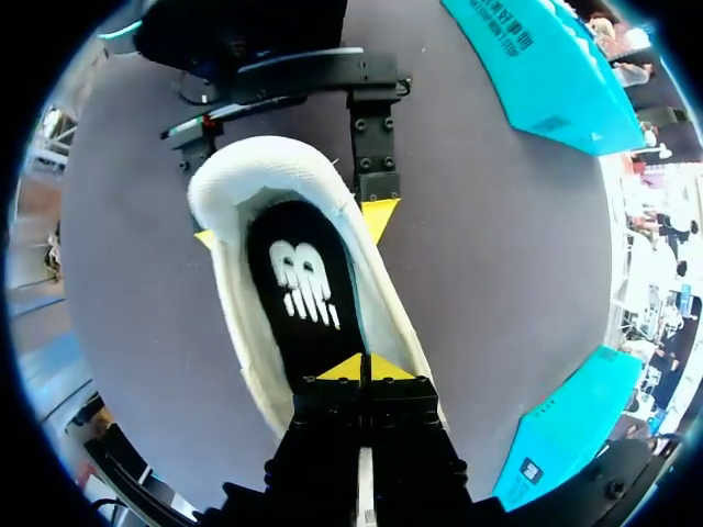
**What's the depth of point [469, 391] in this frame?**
about 0.215 metres

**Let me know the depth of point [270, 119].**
about 0.149 metres

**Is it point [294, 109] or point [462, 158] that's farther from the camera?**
point [462, 158]

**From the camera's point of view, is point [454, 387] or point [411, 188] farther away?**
point [454, 387]

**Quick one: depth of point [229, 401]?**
about 0.166 metres

